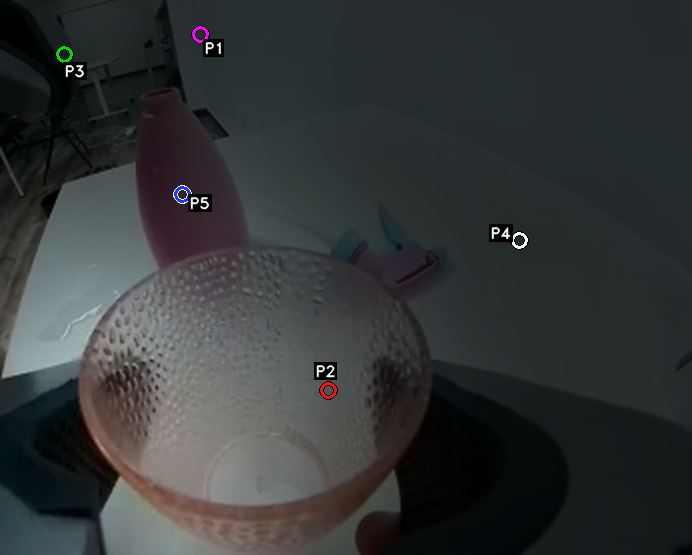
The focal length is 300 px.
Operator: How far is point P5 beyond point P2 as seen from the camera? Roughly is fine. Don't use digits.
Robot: Seventy-eight millimetres
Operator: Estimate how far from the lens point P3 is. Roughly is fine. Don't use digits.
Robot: Eighty-four millimetres
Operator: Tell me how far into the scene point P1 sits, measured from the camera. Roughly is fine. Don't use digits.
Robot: One thousand eight hundred eighty-five millimetres
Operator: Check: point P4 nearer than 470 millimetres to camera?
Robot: Yes
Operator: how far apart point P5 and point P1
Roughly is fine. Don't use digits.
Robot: Two thousand eight hundred eighty millimetres
